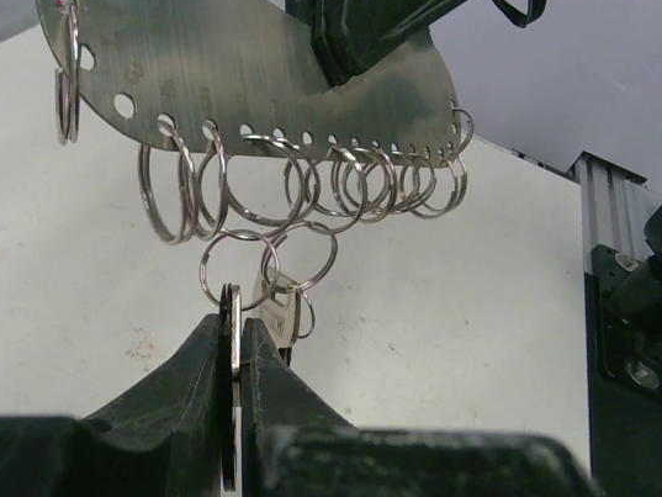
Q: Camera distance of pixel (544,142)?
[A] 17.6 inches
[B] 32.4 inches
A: [B] 32.4 inches
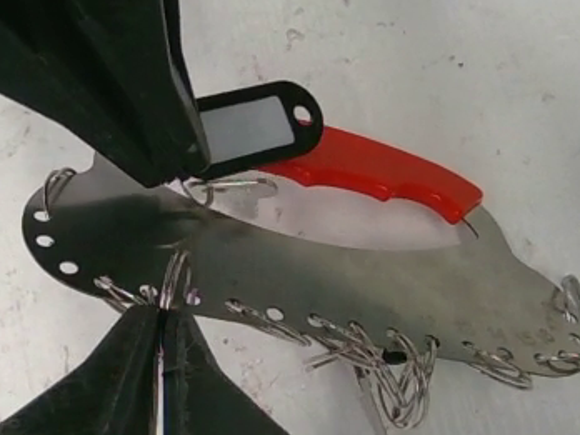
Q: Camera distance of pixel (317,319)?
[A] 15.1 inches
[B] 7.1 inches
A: [B] 7.1 inches
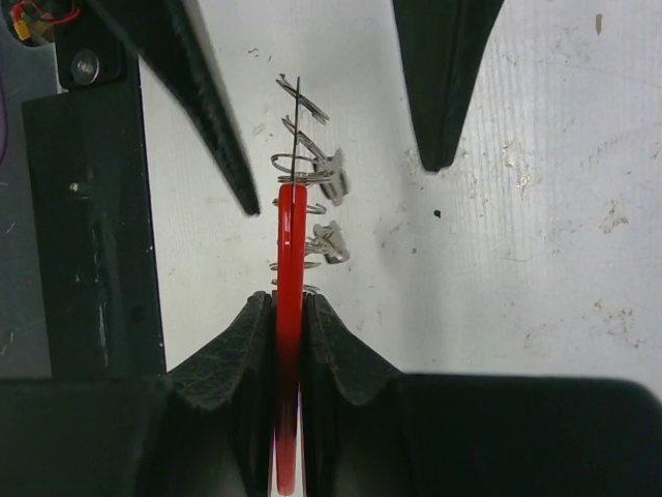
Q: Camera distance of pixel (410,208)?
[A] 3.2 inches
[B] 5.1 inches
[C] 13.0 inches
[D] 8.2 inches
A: [C] 13.0 inches
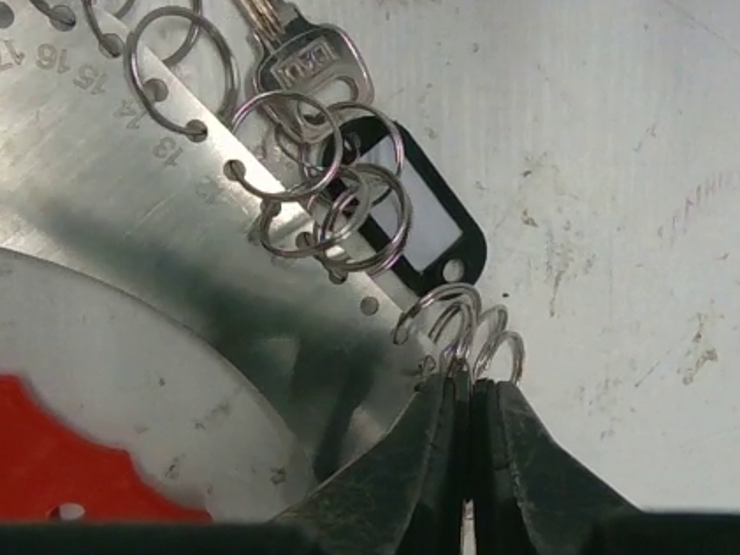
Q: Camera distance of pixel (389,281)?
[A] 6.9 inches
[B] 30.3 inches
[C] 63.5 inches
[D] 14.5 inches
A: [A] 6.9 inches
